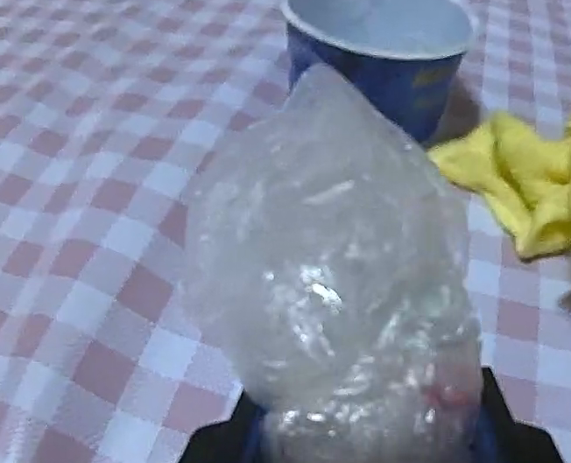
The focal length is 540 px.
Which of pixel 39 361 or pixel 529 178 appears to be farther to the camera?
pixel 529 178

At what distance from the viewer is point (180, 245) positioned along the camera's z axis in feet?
0.582

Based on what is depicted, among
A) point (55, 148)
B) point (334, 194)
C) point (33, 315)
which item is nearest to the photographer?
point (334, 194)

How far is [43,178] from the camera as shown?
20.1 centimetres

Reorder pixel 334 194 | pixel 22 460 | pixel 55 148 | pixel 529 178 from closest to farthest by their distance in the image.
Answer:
1. pixel 334 194
2. pixel 22 460
3. pixel 529 178
4. pixel 55 148

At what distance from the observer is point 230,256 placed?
88 millimetres

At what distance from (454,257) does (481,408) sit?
29 mm

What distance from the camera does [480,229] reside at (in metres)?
0.185

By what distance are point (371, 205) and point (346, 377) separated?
0.029 m

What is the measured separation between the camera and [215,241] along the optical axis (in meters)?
0.090

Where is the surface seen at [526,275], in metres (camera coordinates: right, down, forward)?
(0.083, 0.015, 0.171)

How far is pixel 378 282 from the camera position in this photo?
87mm

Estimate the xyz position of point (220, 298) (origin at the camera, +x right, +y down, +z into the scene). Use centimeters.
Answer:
(-1.1, 1.1, 9.0)

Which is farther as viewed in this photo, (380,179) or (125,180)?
(125,180)

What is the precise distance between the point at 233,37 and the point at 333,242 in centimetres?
22.1

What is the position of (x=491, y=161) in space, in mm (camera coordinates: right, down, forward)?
(80, -28, 197)

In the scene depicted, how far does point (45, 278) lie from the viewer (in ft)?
0.547

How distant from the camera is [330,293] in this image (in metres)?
0.085

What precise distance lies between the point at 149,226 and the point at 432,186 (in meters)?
0.110

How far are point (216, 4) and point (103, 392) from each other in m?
0.245

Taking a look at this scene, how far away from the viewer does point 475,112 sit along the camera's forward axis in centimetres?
23.6

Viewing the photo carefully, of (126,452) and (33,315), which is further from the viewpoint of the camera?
(33,315)

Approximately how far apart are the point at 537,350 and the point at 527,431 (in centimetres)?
7.6
